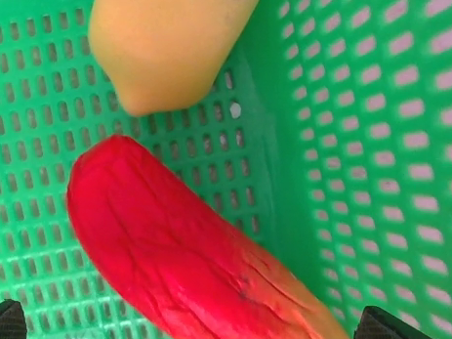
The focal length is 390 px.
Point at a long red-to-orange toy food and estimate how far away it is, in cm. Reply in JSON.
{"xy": [199, 285], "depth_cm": 11.2}
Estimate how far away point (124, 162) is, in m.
0.118
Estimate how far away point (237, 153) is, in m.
0.151
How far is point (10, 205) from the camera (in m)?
0.156
